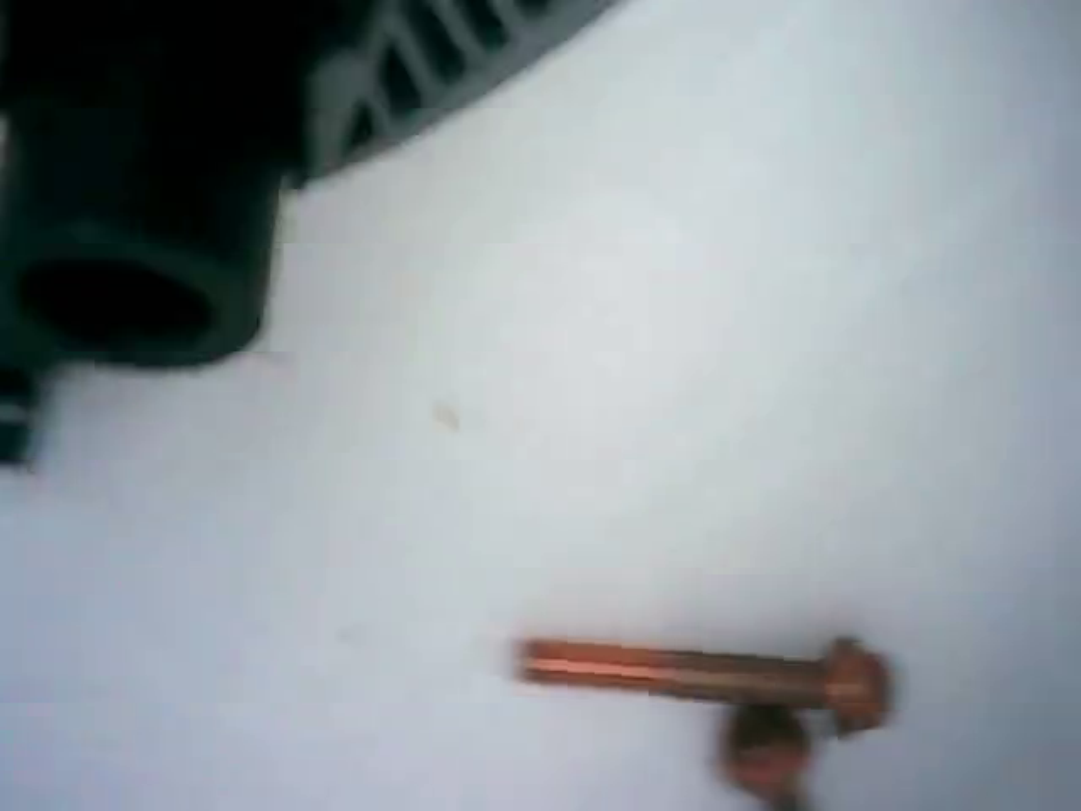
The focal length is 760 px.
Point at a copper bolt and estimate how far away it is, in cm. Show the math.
Position in the image: (847, 683)
Edges: (586, 685), (889, 685)
Size in pixels = 889 - 586 = 303 px
Physical size ≈ 9.3 cm
Depth = focal length * physical size / size in pixels = 760 * 9.3 / 303 = 23.3 cm
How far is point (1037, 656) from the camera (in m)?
0.247
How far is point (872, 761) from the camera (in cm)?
23.6
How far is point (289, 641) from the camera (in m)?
0.273
